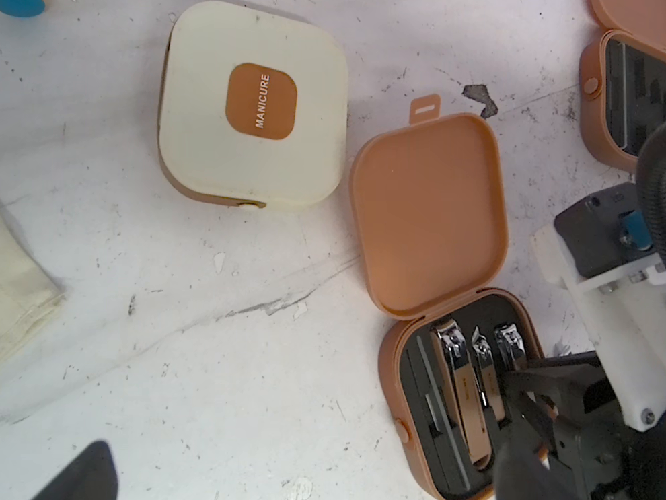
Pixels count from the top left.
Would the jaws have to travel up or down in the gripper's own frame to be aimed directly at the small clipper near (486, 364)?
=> Down.
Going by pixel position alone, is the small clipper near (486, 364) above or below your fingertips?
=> Above.
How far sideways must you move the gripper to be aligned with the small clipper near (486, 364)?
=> Right: 11.2 cm.
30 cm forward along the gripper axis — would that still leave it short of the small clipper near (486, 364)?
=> Nope.
